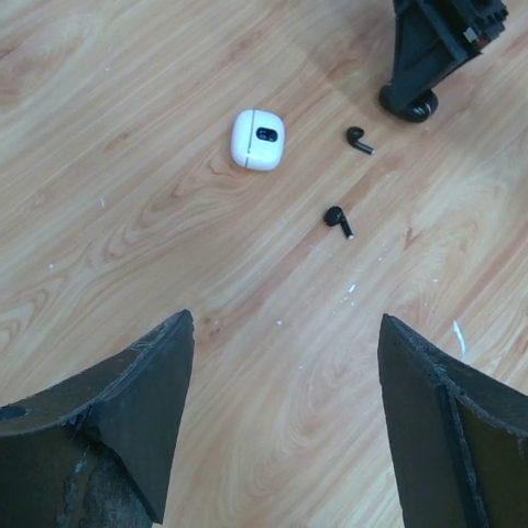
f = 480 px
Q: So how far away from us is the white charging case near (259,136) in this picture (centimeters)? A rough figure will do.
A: 40
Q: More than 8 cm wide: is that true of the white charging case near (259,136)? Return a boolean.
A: false
